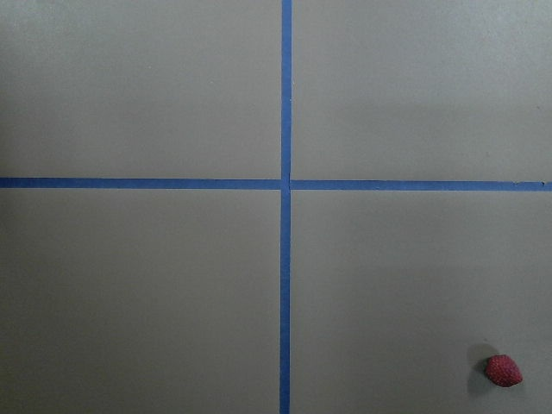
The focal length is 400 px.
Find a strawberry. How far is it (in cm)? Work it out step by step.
Position in the image: (503, 371)
Endpoints: (488, 378), (516, 364)
Size in the image = √((516 - 488)² + (378 - 364)²) = 31 px
Real size ≈ 2.9 cm
Depth = focal length × real size / size in the image = 400 × 2.9 / 31 = 37.4 cm
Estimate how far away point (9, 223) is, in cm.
39.0
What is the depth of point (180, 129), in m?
0.395
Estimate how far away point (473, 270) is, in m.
0.409
